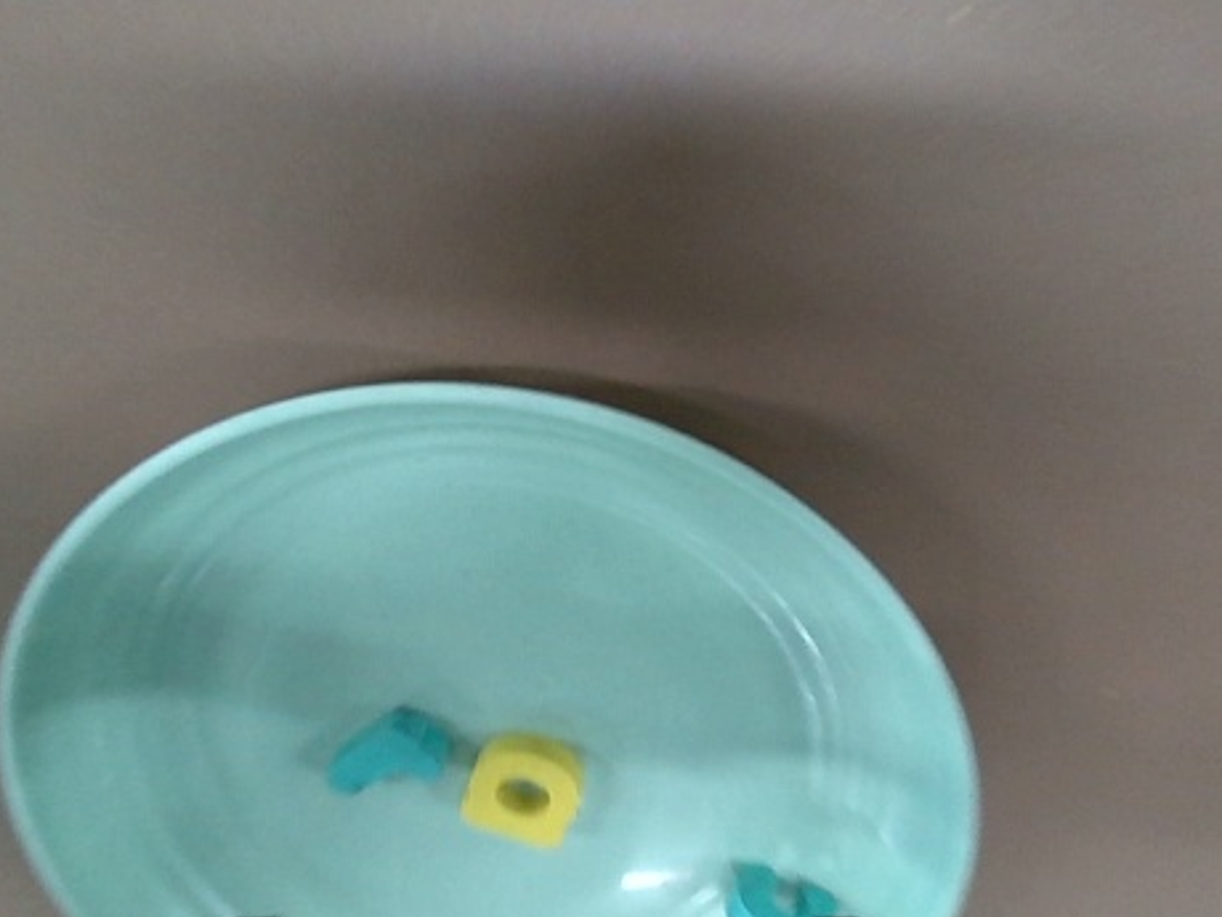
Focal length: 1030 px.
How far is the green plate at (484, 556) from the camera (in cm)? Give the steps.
Actual span ~ 19.2 cm
Edge pixels: (9, 640), (965, 880)
Span in the image = sqrt((965 - 9)**2 + (880 - 640)**2) = 986 px
Distance = focal length * actual span / span in the image = 1030 * 19.2 / 986 = 20.1 cm
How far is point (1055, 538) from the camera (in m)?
0.199
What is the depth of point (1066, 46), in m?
0.159
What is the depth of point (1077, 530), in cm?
19.8
